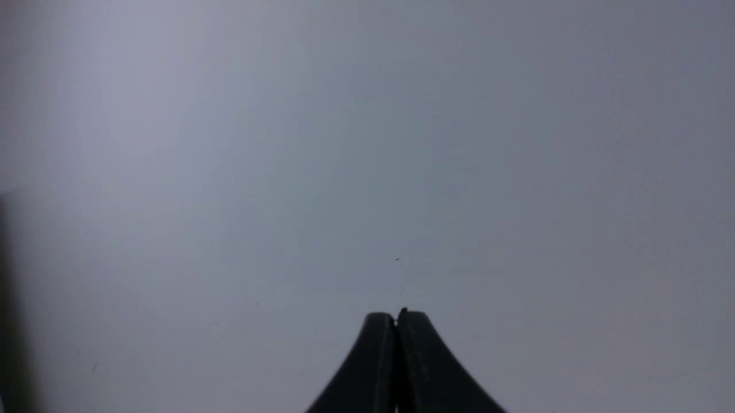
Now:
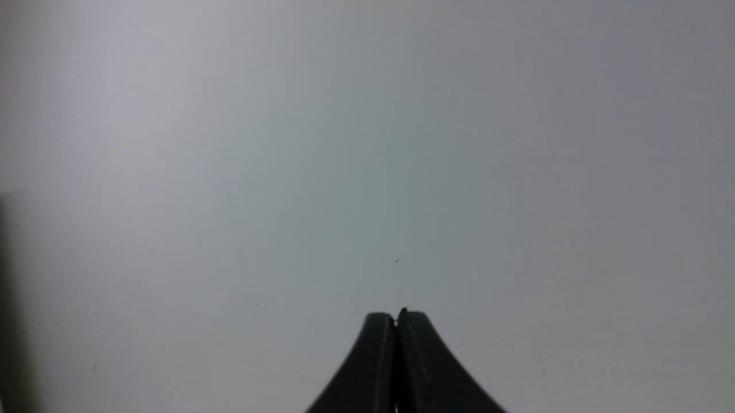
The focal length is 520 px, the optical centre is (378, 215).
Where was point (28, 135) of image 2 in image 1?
[27, 135]
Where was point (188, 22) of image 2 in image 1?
[186, 20]
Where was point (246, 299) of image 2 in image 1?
[246, 298]
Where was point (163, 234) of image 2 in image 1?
[163, 234]
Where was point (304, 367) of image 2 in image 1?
[304, 366]
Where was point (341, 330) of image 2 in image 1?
[341, 329]
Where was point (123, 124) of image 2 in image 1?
[122, 123]
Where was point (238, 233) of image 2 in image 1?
[238, 232]
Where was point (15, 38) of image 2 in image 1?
[13, 37]
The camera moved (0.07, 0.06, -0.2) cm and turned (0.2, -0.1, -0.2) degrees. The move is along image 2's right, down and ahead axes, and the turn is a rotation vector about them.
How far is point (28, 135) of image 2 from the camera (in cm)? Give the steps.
Match in image 1: (27, 135)
Lens distortion: small
With the camera's turn undone = (27, 135) rotated by (-0.2, 0.1, 0.2) degrees = (29, 136)
Shift in x = 29 - 28 = 1 px, too small to triangulate
Depth: about 99.9 cm
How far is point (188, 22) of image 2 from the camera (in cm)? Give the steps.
Match in image 1: (186, 20)
Lens distortion: small
With the camera's turn undone = (186, 20) rotated by (-0.2, 0.1, 0.2) degrees = (188, 22)
Shift in x = 188 - 188 = 0 px, too small to triangulate
Depth: about 83.1 cm
